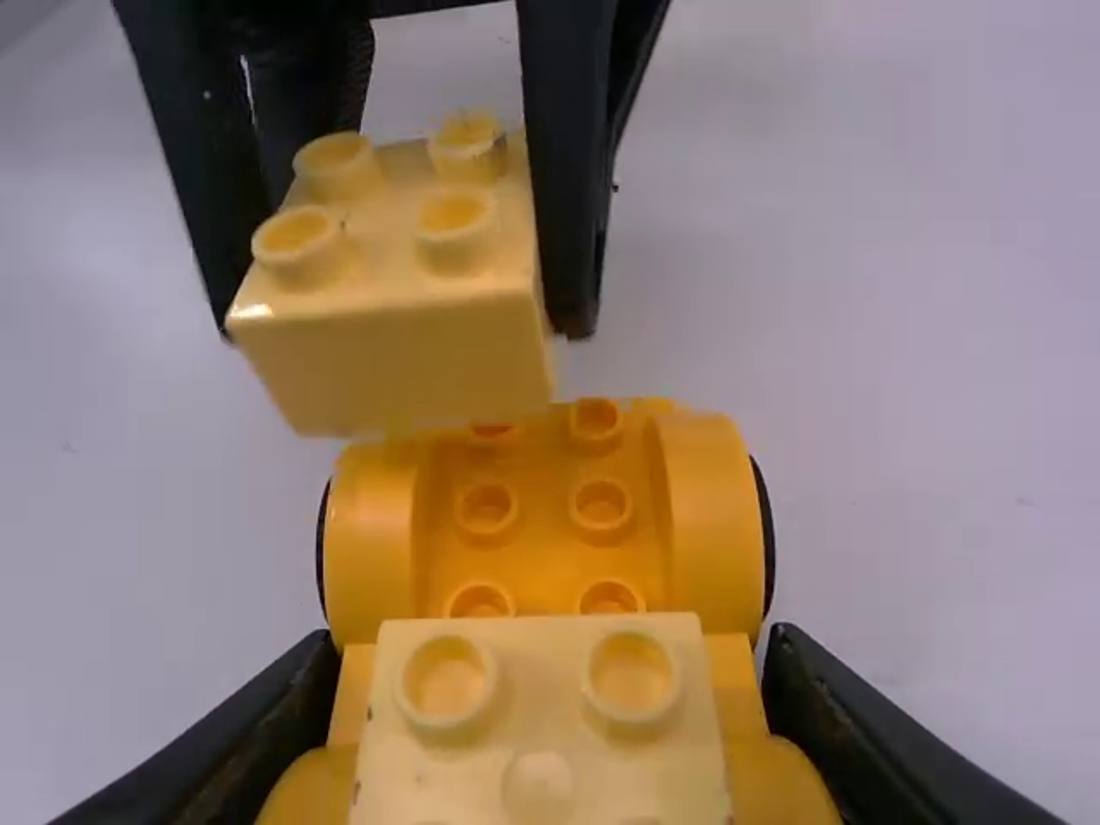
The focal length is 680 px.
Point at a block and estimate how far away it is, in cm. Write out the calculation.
Pixel: (387, 313)
Endpoints: (236, 297), (536, 259)
Apparent size = sqrt((536 - 236)**2 + (297 - 259)**2) = 302 px
Physical size ~ 3.3 cm
Distance = focal length * physical size / apparent size = 680 * 3.3 / 302 = 7.4 cm
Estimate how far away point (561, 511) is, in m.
0.095
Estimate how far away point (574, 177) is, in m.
0.074
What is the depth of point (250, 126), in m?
0.079
